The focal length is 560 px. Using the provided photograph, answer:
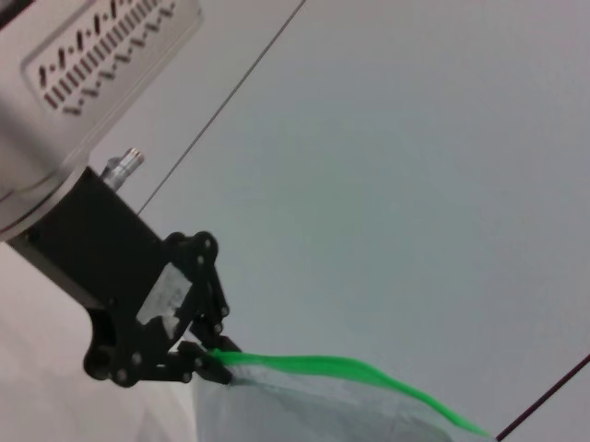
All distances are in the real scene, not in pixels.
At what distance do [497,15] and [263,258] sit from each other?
0.29 m

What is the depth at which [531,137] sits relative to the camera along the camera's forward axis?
0.44 m

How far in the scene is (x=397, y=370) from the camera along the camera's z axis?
47.0 centimetres

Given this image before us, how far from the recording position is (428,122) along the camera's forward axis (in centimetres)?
47.6

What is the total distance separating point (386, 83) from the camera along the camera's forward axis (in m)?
0.49

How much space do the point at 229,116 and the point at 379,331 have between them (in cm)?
25.5

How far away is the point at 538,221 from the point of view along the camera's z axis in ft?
1.41

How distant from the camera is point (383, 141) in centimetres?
49.1

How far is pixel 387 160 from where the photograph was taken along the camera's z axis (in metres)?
0.49

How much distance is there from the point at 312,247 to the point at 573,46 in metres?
0.27

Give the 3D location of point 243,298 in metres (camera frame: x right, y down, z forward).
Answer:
(-0.056, 0.074, 0.539)

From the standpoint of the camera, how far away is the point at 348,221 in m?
0.50

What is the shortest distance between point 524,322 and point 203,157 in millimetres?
332

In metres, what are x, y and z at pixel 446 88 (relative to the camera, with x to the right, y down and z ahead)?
(0.122, -0.112, 0.471)

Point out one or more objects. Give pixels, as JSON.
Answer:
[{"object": "zipper", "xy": [341, 371]}]
